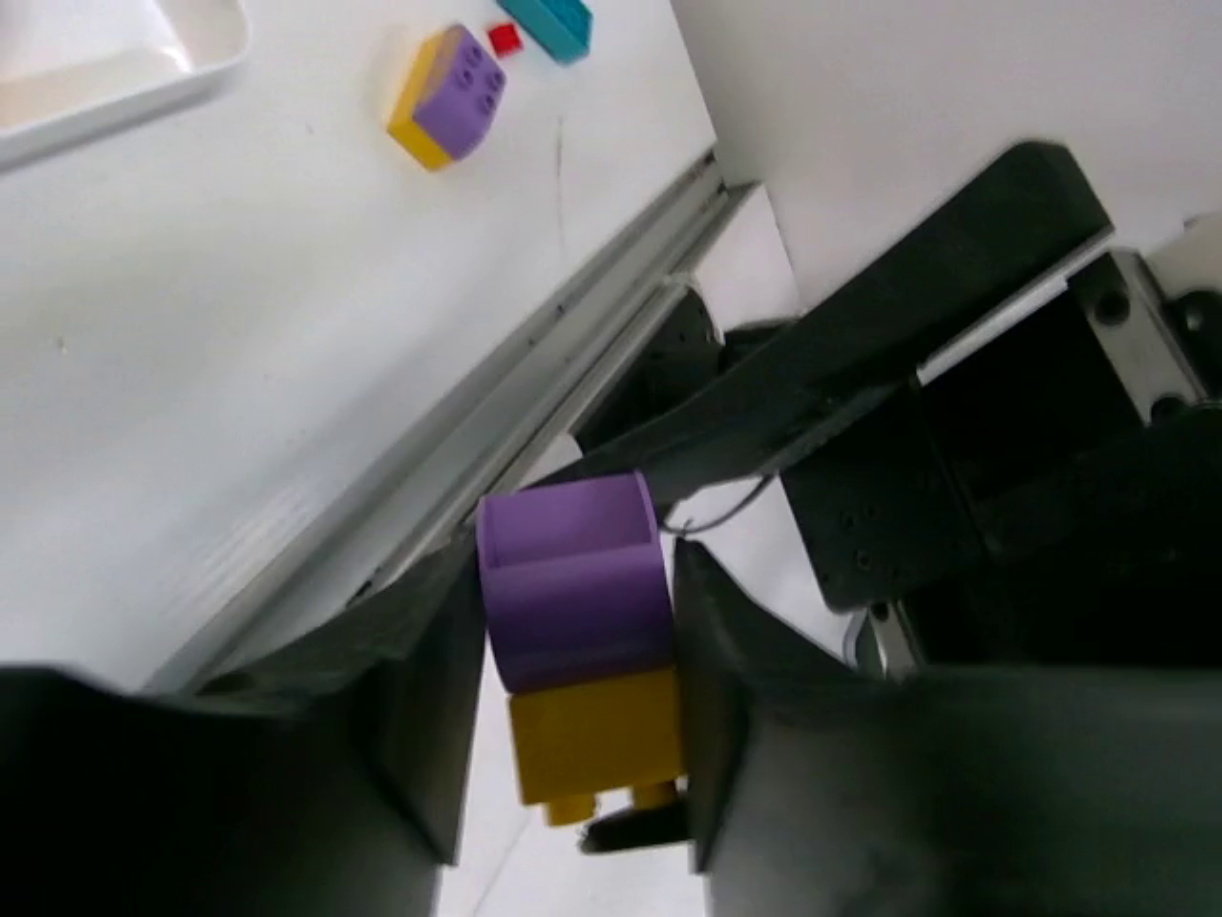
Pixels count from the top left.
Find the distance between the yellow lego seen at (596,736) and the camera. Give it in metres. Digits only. 0.132
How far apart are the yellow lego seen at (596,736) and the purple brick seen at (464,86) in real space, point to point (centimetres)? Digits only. 33.1
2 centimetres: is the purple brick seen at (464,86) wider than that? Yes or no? yes
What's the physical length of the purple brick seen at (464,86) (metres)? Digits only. 0.053
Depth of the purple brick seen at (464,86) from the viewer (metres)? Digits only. 0.359
